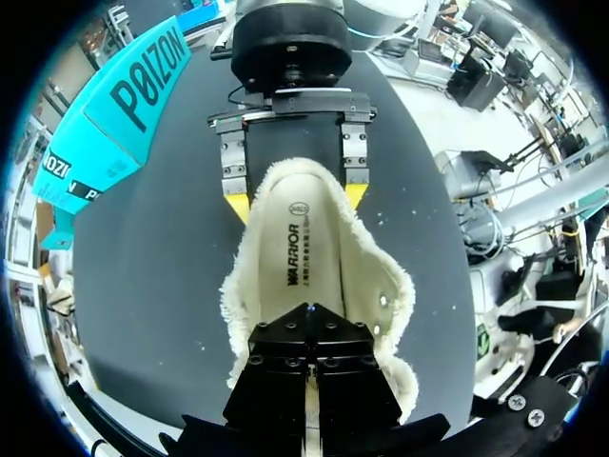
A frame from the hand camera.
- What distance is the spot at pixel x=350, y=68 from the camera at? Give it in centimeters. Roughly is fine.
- I'd estimate 26cm.
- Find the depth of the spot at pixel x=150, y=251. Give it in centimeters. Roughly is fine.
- Looks like 19cm.
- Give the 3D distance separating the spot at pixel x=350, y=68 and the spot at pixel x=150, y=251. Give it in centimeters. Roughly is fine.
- Roughly 42cm.
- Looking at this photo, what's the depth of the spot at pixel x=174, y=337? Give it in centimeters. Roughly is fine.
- 17cm, roughly.
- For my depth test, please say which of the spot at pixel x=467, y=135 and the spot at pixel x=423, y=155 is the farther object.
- My answer is the spot at pixel x=467, y=135.
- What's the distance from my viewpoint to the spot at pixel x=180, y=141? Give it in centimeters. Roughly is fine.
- I'd estimate 22cm.
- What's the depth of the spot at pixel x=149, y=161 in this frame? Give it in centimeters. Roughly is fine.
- Roughly 22cm from the viewpoint.
